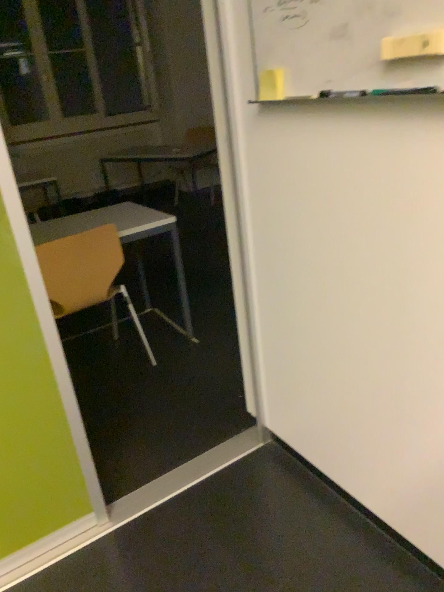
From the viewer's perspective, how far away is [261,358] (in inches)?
72.4

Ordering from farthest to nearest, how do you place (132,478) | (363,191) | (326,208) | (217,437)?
(217,437) > (132,478) > (326,208) > (363,191)

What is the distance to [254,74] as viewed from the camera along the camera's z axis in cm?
141

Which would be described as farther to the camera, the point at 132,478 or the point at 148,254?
the point at 148,254

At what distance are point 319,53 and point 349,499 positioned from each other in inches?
54.2

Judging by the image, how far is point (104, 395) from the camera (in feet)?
7.99

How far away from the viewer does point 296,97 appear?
1.24 metres

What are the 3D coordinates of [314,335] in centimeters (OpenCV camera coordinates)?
(29, 14, 153)

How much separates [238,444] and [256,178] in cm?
109

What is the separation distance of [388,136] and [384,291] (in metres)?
0.37

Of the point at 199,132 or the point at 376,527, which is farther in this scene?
the point at 199,132

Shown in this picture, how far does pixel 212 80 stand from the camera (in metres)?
1.51

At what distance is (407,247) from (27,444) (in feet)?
4.02

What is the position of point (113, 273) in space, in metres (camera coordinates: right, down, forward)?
(-0.54, -0.08, 2.47)

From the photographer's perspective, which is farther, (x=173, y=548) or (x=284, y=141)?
(x=173, y=548)

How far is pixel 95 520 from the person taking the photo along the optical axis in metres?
1.69

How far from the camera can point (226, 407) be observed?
7.40 feet

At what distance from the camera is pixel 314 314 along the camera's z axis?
1.50 m

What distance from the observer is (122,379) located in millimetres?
2533

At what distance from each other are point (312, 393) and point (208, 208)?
3386 mm

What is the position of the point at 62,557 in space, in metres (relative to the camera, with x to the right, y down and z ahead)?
(-0.51, 0.87, 1.60)

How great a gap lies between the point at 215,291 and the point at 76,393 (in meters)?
1.26

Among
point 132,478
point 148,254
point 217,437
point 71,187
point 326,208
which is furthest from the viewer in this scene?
point 71,187
